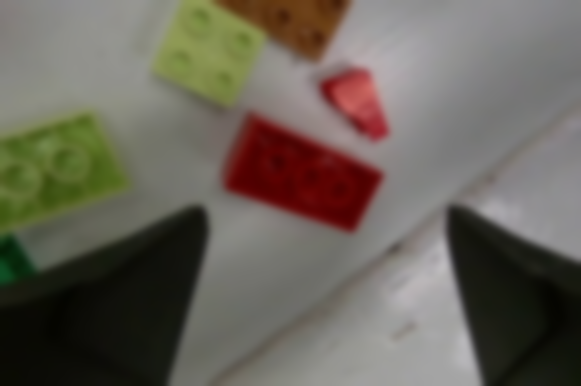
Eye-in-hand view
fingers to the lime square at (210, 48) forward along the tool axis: 48 millimeters.
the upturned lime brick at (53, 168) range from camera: 144 millimeters.
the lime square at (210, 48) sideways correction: 41 millimeters to the left.
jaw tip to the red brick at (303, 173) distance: 35 millimeters.
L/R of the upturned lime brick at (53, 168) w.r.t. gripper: Left.
